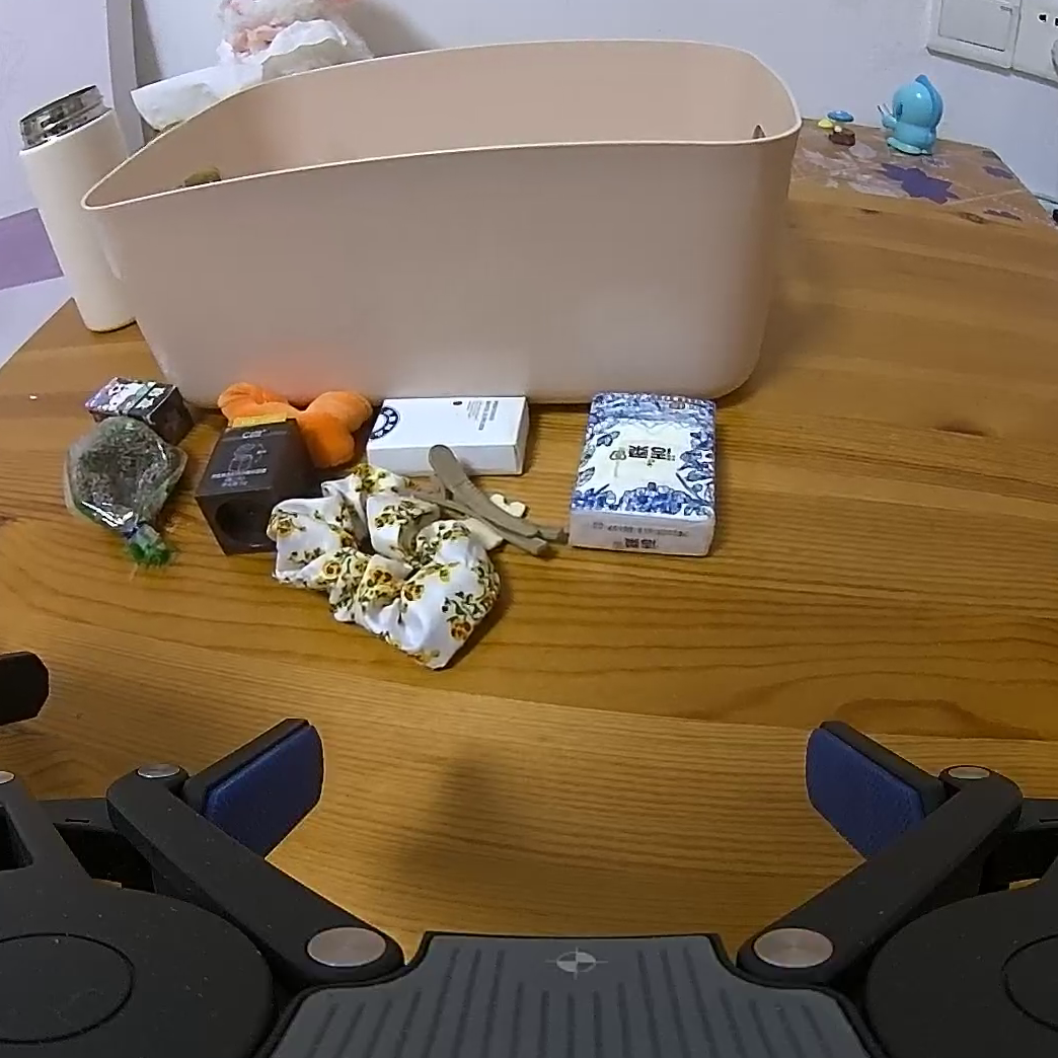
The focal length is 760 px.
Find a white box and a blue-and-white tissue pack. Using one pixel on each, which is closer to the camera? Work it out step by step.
White box: at (486, 433), depth ≈ 27.5 cm
Blue-and-white tissue pack: at (644, 487), depth ≈ 24.2 cm
Compare the depths: 24.2 < 27.5
Closer: blue-and-white tissue pack
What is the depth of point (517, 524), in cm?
25.1
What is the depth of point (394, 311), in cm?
26.0
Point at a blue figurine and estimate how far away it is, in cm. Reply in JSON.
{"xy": [920, 108], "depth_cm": 49.7}
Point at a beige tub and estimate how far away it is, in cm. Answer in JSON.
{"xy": [526, 218], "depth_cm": 22.8}
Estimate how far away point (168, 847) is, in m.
0.069
